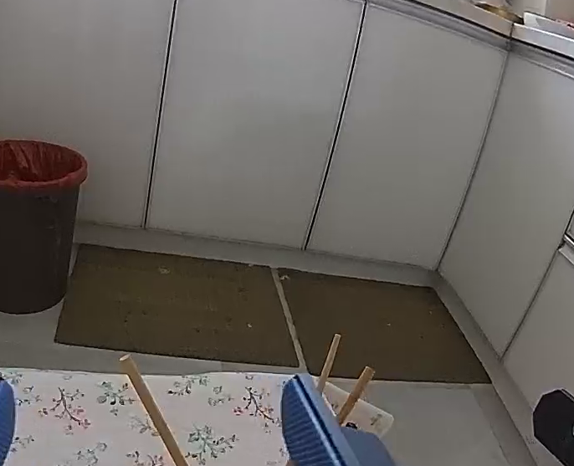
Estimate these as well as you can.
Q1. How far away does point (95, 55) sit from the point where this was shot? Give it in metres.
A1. 0.98 metres.

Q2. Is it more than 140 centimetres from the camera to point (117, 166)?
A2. No.

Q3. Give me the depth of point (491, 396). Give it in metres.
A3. 1.11 metres.

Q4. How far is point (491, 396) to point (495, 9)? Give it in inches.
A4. 41 inches.

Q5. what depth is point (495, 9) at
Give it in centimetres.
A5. 134 centimetres.

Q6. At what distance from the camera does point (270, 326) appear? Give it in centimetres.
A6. 113 centimetres.

